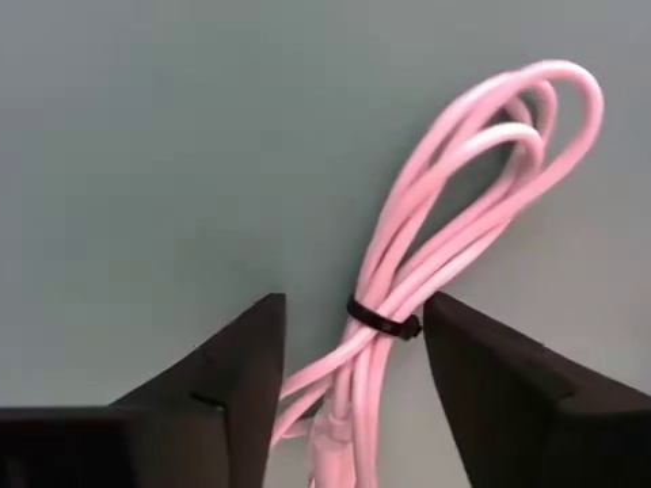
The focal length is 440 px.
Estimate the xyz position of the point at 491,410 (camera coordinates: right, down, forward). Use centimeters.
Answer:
(2.8, 2.8, 7.4)

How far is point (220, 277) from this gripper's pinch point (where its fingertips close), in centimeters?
4.0

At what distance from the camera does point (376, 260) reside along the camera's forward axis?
10.8cm

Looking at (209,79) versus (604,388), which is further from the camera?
(209,79)

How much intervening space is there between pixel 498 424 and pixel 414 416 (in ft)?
0.265

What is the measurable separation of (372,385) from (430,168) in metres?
0.054

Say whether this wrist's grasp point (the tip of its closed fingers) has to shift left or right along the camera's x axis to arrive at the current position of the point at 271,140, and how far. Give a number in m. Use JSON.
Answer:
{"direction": "left", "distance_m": 0.023}

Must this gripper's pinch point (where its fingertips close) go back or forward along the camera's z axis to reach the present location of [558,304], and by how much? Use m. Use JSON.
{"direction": "forward", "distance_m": 0.022}

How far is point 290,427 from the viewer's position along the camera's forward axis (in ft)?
0.407

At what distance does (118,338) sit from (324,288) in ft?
0.199

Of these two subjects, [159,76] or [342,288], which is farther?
[342,288]

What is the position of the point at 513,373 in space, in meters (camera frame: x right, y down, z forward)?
(0.029, 0.020, 0.067)

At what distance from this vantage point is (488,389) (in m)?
0.075

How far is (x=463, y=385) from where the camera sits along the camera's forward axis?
0.084 meters

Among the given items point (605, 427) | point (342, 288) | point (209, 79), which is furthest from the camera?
point (342, 288)

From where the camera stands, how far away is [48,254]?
0.370 feet

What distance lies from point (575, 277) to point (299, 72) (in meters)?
0.098

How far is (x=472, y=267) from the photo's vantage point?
0.124 metres

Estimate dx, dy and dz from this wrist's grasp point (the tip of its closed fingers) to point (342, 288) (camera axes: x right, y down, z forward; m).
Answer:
(-0.005, -0.005, 0.013)

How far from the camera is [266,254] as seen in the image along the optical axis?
11.7 cm

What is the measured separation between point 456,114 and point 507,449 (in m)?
0.067

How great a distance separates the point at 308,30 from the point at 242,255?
58 mm

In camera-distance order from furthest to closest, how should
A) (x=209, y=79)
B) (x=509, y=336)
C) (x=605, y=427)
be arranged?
(x=209, y=79) > (x=509, y=336) > (x=605, y=427)

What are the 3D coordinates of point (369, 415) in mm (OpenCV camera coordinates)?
(11, 42, 109)

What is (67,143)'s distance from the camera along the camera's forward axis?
0.336 ft

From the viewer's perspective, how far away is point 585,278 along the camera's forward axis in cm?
12.9

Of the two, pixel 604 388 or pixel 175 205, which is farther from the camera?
pixel 175 205
